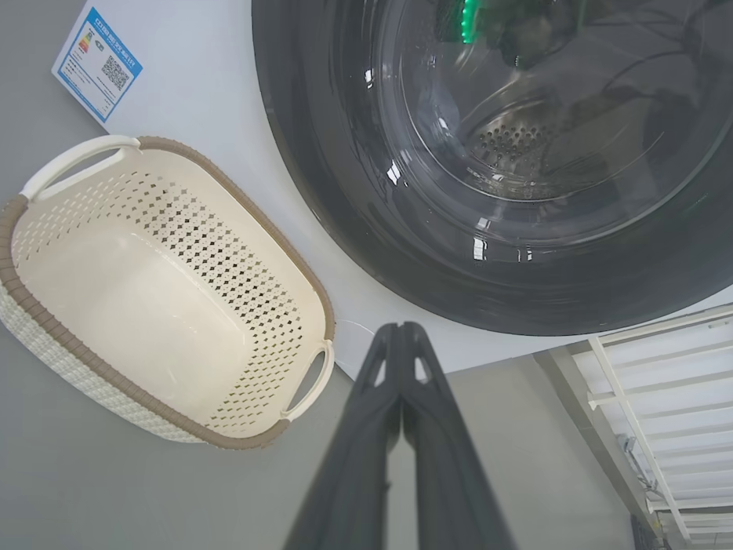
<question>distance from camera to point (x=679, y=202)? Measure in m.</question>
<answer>0.292 m.</answer>
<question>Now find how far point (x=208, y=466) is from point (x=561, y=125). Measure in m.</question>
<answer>0.507 m.</answer>
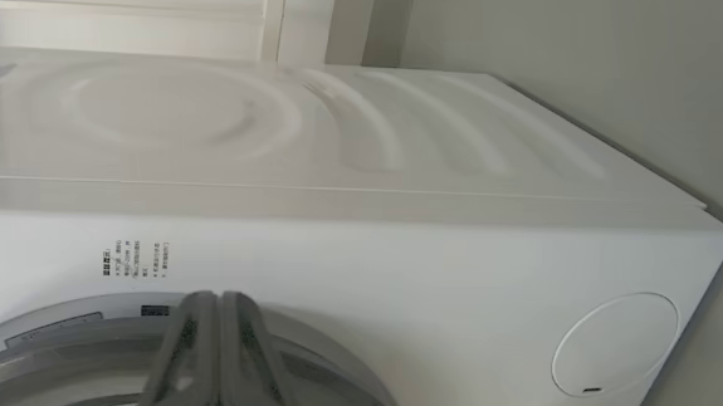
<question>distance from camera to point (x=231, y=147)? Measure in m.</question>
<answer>0.481 m.</answer>
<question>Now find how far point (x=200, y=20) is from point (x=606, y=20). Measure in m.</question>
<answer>0.713 m.</answer>
